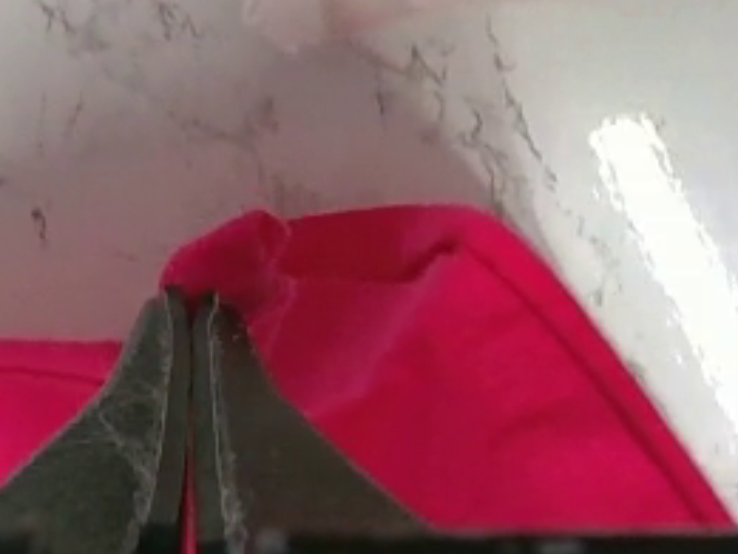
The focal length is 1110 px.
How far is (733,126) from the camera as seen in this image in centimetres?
24.8

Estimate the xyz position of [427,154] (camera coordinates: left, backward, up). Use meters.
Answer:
(-0.013, -0.256, 0.028)

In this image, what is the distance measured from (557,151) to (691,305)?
1.77 inches

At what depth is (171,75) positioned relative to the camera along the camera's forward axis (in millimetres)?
257

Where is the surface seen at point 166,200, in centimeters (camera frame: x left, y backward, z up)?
(4.9, -26.5, 1.9)

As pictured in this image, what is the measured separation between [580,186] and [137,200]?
0.103 metres

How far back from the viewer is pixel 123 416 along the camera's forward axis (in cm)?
10.1

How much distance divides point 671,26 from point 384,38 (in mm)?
61

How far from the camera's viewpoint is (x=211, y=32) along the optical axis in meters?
0.253

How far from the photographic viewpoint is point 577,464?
10.26 inches

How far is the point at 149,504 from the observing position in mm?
83

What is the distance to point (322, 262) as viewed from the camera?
0.849 feet

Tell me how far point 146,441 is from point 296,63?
0.170 m

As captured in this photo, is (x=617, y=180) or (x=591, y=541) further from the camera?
(x=617, y=180)

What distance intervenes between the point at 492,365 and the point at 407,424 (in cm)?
2.3

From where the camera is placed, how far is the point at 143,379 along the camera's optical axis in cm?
11.1

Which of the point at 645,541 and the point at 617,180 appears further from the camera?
the point at 617,180

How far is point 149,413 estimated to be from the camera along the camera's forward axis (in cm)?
10.2

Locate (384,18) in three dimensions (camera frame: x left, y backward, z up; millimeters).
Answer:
(-3, -234, 55)

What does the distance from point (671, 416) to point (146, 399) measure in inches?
7.25
